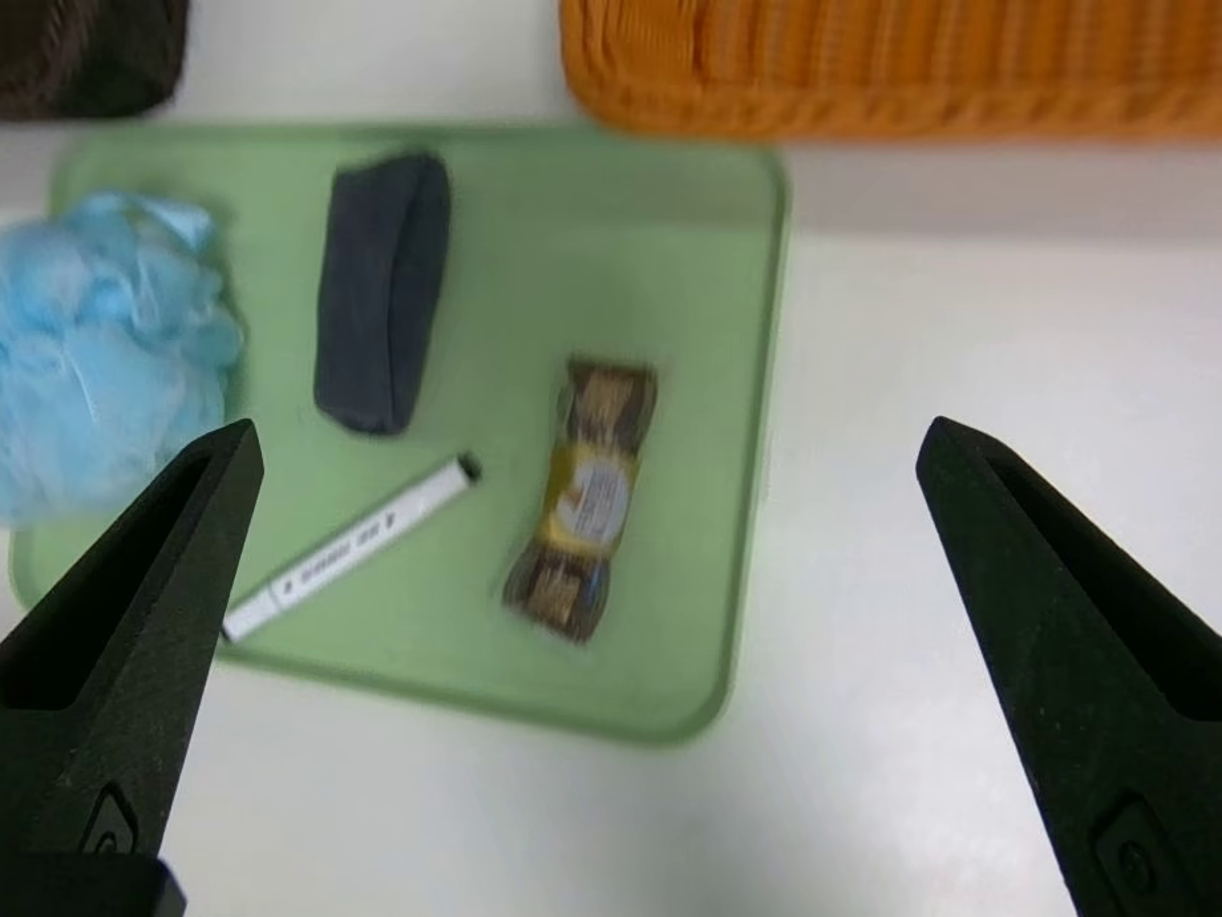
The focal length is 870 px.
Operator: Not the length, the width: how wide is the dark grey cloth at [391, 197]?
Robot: Approximately 0.052 metres
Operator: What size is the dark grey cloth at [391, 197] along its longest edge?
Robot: Approximately 0.121 metres
